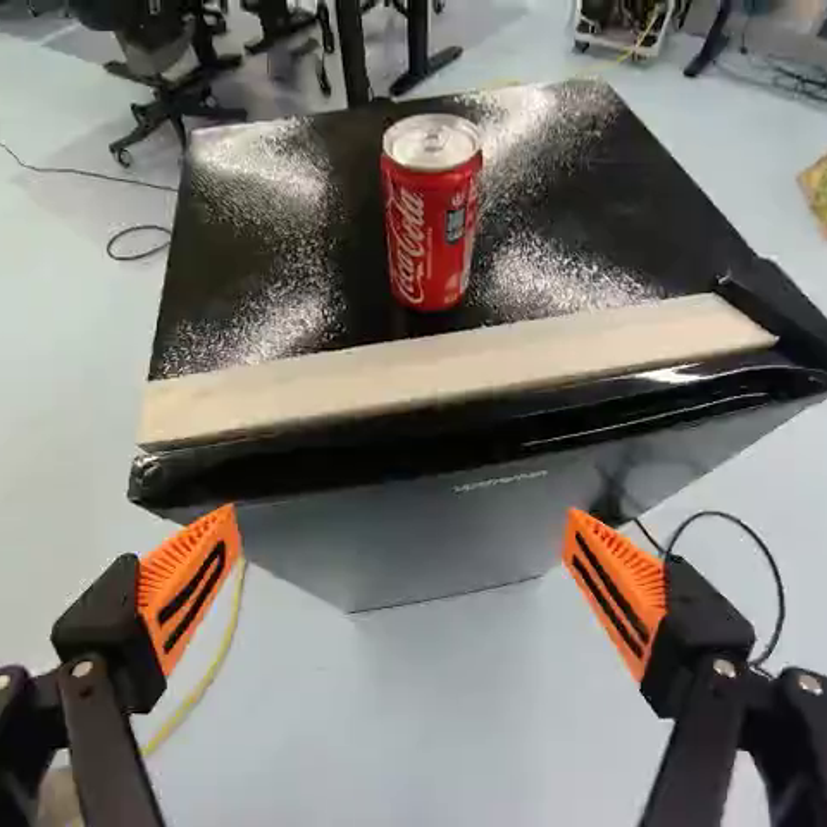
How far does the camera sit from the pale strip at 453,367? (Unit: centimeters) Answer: I'd estimate 28.0 centimeters.
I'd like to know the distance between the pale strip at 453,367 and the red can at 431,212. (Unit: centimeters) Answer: I get 9.6 centimeters.
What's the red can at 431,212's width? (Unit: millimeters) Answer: That'd be about 56 millimeters.
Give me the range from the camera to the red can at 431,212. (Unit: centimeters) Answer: 23.5 centimeters.
